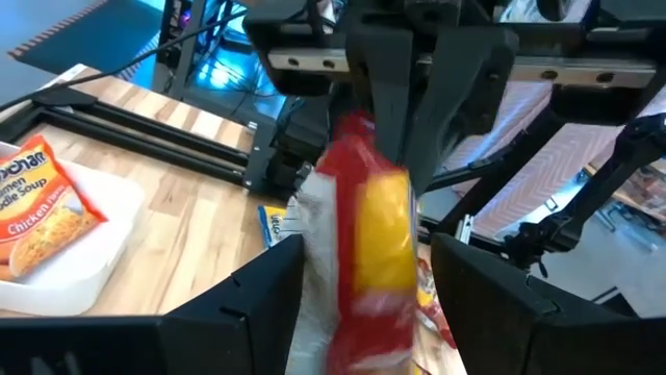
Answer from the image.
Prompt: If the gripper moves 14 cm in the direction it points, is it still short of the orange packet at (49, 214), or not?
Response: Yep

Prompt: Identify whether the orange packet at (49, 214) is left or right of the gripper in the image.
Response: Left

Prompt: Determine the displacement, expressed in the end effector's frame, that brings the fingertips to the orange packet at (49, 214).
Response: Left: 30.0 cm, down: 8.1 cm, forward: 20.9 cm

